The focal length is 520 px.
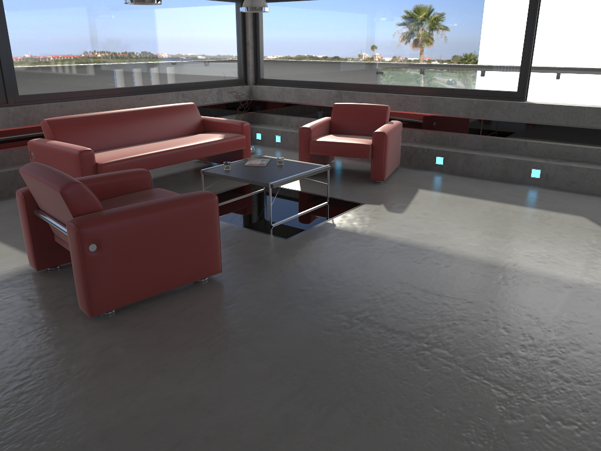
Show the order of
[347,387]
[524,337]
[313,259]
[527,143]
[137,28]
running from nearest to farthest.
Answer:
[347,387], [524,337], [313,259], [527,143], [137,28]

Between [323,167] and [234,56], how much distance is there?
14.6 ft

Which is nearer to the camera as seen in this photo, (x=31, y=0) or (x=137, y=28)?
(x=31, y=0)

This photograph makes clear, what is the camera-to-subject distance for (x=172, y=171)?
7222 mm

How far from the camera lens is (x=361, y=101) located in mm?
8147

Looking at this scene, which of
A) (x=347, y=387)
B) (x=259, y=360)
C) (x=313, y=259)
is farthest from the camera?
(x=313, y=259)

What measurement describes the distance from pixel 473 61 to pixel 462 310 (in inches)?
190

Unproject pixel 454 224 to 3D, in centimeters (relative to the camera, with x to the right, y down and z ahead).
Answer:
(152, -1, 514)

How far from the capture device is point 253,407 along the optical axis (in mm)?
2556

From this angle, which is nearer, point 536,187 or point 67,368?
point 67,368

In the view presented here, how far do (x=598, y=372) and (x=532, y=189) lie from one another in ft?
13.0

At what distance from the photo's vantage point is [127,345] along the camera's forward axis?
3.08 metres

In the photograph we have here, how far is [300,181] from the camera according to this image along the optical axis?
6.72 m

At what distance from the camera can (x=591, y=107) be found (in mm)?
6312

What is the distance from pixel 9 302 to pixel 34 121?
3602 millimetres

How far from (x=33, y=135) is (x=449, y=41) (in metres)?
5.65

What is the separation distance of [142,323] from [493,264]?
8.97ft

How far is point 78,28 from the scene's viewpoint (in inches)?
267

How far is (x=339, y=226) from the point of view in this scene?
5084 mm

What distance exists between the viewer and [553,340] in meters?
3.14

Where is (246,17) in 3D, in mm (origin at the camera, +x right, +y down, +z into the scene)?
(-944, -3608, 9051)

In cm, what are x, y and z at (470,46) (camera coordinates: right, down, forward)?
(234, -245, 714)

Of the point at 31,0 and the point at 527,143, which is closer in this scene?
the point at 31,0
